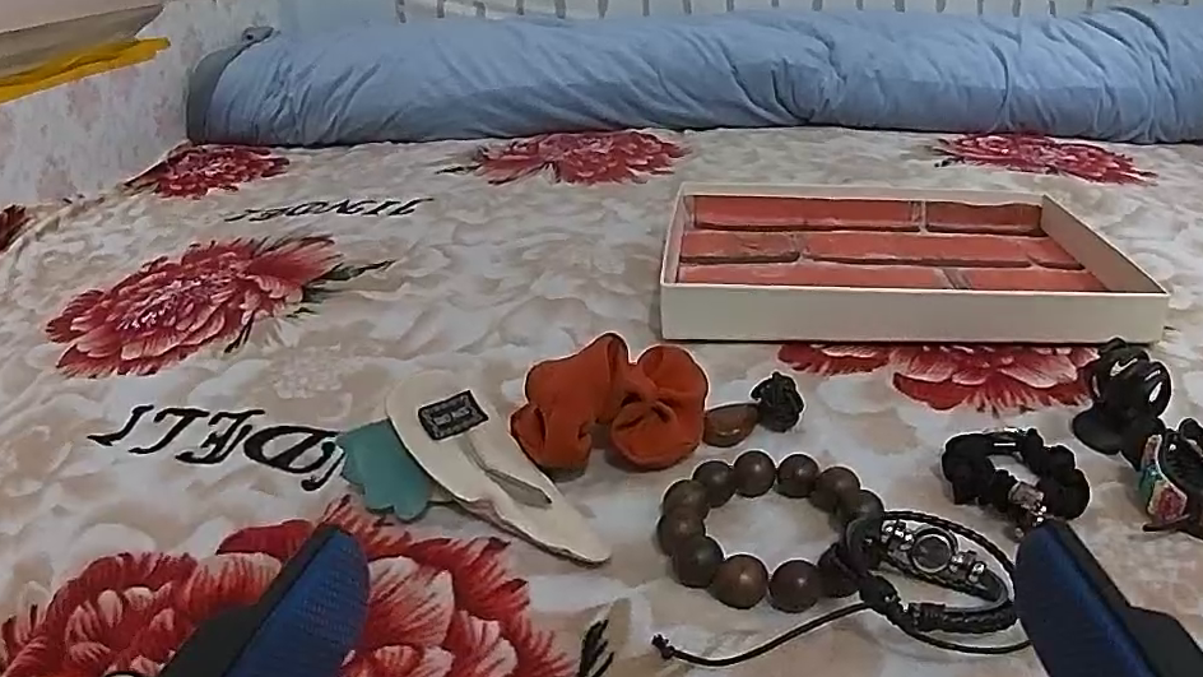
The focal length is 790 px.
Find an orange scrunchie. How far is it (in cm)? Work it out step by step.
Location: (648, 398)
Opposite edges: (608, 334), (610, 450)
Apparent size = sqrt((610 - 608)^2 + (450 - 334)^2) = 116 px
Physical size: about 5.1 cm
Depth = focal length * physical size / apparent size = 790 * 5.1 / 116 = 34.7 cm
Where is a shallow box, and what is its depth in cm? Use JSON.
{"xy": [761, 265], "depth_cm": 58.4}
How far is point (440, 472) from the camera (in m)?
0.312
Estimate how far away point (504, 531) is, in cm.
30.6
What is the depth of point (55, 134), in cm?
78.6
